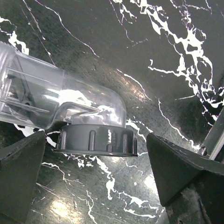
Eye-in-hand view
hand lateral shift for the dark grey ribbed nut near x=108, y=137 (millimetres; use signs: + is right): +10
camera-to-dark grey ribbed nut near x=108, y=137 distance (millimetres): 125
